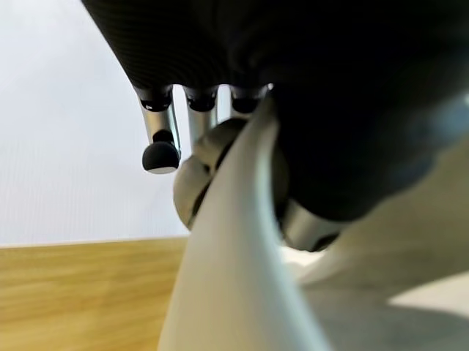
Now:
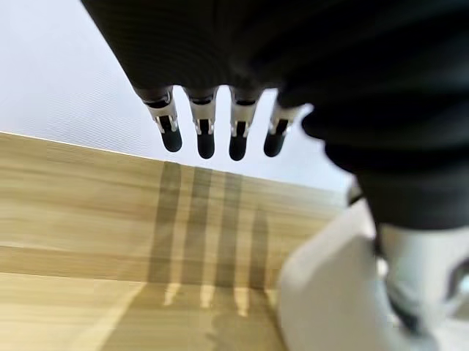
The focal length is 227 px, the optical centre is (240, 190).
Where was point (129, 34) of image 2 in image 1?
on the gripper
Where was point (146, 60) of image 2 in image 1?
on the gripper
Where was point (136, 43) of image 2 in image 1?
on the gripper
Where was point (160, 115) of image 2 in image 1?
on the gripper
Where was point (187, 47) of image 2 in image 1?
on the gripper
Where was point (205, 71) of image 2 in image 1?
on the gripper
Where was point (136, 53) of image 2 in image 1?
on the gripper
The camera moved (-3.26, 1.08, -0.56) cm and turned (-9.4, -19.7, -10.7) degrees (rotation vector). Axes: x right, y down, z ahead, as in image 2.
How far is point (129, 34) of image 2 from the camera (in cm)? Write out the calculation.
Same point in image 1: it moves with the camera, so can't triangulate
Depth ~ 5.8 cm
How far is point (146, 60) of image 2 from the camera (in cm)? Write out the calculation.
Same point in image 1: it moves with the camera, so can't triangulate
Depth ~ 6.6 cm
